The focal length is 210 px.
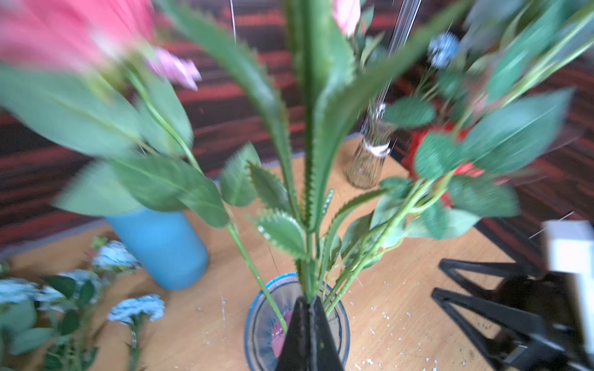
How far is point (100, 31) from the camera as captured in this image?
10.3 cm

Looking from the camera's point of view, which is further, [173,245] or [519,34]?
[173,245]

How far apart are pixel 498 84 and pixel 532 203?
0.580 m

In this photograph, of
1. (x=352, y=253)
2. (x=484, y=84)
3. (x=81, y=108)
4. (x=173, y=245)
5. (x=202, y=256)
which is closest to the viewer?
(x=81, y=108)

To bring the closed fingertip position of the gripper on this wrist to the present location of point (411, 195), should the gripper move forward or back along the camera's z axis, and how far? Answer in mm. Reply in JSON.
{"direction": "forward", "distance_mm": 75}

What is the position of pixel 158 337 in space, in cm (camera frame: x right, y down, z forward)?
(-24.7, 23.6, 35.1)

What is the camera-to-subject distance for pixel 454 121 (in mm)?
164

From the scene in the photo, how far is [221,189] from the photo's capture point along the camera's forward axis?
176 mm

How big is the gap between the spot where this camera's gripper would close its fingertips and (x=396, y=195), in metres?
0.126

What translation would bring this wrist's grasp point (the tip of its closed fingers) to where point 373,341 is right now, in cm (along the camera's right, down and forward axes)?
(12.8, 21.5, 29.0)

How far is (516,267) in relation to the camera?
0.229 m

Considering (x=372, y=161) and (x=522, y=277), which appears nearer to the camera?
(x=522, y=277)

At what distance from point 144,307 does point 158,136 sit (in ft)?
1.108

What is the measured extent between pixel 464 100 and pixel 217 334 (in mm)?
455

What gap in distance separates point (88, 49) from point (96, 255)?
42.3cm

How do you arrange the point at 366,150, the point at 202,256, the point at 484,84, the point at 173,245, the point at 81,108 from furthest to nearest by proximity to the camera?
1. the point at 366,150
2. the point at 202,256
3. the point at 173,245
4. the point at 484,84
5. the point at 81,108

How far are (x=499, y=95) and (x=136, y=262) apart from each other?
554 mm

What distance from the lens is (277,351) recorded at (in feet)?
0.690

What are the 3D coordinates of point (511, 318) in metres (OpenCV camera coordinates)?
(0.184, 0.109, 0.184)

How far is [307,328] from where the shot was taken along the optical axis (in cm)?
7.3

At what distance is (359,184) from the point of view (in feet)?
2.007

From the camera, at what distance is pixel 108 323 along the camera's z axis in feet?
1.165

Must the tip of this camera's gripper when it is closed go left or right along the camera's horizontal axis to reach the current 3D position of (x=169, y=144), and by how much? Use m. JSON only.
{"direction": "left", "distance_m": 0.094}

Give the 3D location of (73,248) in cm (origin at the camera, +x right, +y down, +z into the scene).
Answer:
(-47.4, 11.6, 42.6)

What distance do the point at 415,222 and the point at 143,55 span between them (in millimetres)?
221

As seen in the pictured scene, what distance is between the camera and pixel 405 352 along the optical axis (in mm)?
380

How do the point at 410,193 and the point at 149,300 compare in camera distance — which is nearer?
the point at 410,193
